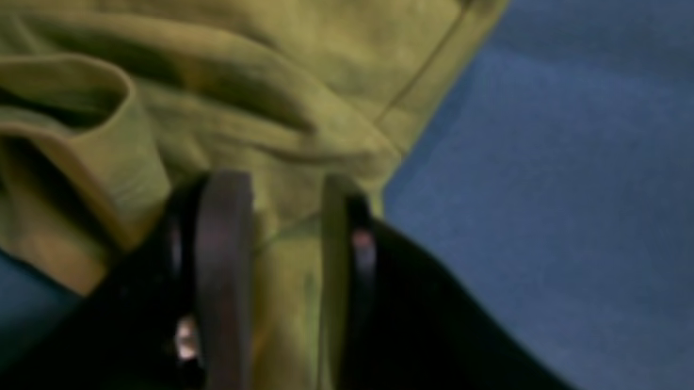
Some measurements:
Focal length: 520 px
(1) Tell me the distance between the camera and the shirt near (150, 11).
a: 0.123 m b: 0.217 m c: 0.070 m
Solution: a: 0.123 m
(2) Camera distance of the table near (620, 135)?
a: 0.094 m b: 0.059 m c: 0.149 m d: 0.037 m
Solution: c: 0.149 m
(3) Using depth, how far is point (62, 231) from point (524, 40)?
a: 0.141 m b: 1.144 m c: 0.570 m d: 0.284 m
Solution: a: 0.141 m
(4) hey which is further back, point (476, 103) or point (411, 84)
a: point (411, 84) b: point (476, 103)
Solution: b: point (476, 103)
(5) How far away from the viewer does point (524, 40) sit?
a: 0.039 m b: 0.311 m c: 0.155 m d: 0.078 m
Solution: c: 0.155 m
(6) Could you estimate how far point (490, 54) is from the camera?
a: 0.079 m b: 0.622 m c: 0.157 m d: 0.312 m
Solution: c: 0.157 m
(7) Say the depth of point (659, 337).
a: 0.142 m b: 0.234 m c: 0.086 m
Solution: a: 0.142 m
